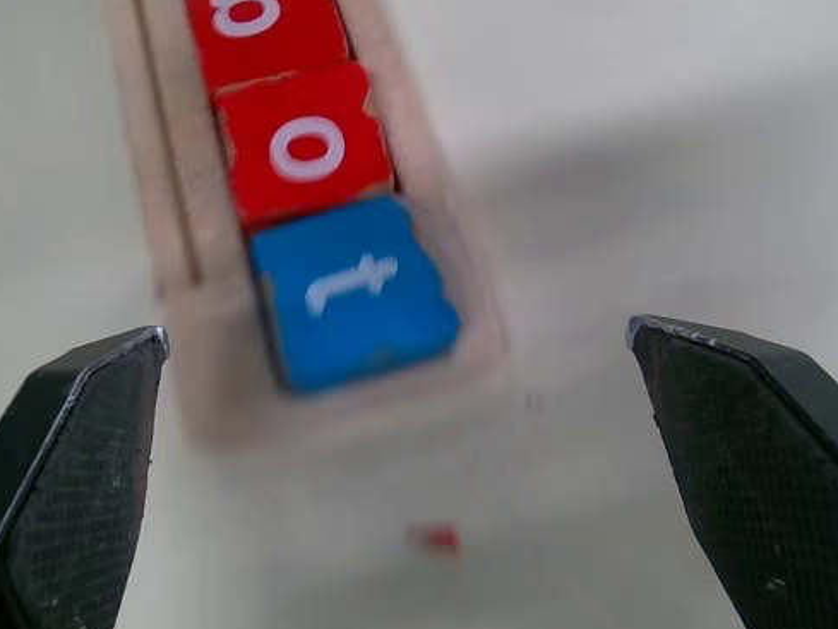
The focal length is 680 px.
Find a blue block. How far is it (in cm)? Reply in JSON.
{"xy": [355, 297], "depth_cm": 11.9}
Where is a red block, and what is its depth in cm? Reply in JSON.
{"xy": [264, 19], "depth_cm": 14.0}
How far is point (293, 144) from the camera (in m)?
0.130
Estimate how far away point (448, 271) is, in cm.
12.4
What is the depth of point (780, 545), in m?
0.069
